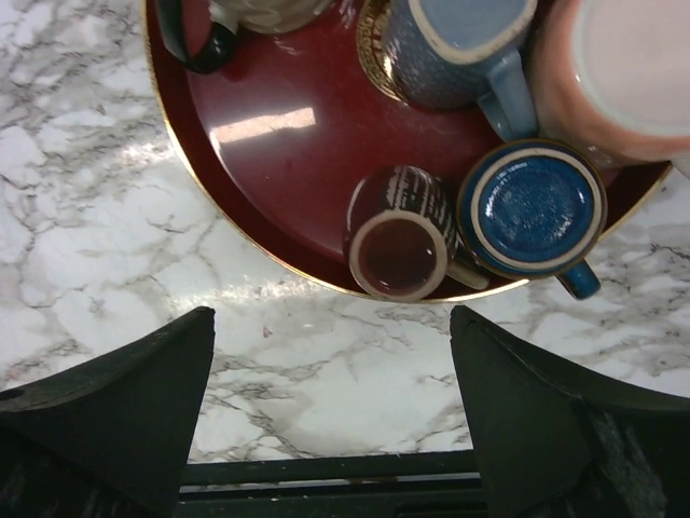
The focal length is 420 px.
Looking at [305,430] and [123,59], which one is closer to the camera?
[123,59]

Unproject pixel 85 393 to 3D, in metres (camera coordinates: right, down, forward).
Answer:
(-0.048, 0.024, 0.077)

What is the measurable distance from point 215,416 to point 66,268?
15.5 centimetres

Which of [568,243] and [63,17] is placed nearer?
[568,243]

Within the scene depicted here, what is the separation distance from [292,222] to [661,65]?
7.79 inches

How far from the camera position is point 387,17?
0.774ft

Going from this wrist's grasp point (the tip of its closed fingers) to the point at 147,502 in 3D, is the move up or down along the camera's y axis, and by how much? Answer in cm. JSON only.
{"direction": "down", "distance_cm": 3.7}

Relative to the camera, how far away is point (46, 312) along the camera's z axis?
0.318m

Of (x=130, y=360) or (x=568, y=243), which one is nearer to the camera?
(x=130, y=360)

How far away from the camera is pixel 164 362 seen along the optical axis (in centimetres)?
10.8

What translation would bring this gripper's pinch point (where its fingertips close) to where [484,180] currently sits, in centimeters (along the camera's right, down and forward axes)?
(6.3, -5.3, 2.8)

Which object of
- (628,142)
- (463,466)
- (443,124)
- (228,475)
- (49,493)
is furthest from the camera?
(228,475)

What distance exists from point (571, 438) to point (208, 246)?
26.1 cm

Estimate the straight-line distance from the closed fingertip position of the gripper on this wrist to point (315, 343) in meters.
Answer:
0.157

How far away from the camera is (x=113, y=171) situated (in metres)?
0.282

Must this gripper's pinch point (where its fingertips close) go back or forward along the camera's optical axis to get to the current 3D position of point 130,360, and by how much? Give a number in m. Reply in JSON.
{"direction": "back", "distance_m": 0.053}

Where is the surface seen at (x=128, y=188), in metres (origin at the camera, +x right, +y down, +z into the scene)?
(-0.148, -0.049, 0.284)

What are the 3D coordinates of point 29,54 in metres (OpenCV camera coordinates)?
(-0.203, -0.132, 0.267)

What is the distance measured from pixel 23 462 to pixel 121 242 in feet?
0.860

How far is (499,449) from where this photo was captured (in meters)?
0.100

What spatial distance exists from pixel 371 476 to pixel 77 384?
29.0 centimetres

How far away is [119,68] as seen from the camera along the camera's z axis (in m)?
0.264

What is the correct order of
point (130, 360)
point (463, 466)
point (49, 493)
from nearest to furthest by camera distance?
1. point (49, 493)
2. point (130, 360)
3. point (463, 466)

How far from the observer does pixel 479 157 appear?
0.251 metres

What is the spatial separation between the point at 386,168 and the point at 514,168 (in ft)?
0.309

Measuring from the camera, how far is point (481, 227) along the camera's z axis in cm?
17.8

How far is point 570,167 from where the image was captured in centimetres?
16.7
